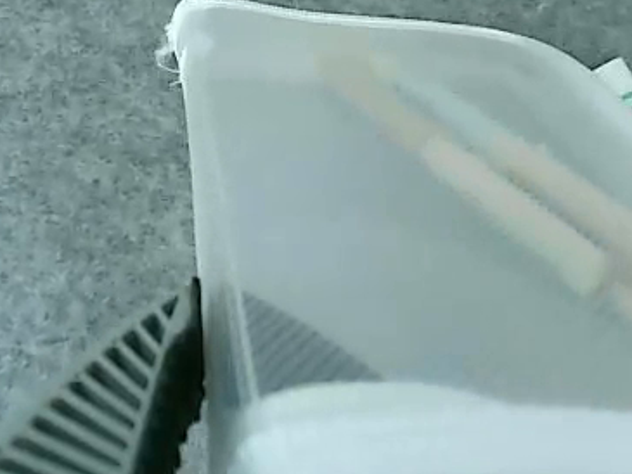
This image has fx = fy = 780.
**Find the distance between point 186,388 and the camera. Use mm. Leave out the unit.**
96

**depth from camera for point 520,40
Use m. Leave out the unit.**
0.245

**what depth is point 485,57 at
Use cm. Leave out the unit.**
21.9

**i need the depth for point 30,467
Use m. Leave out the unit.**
0.071

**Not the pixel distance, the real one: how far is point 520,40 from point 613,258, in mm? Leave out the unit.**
82

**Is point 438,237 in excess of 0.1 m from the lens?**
Yes.

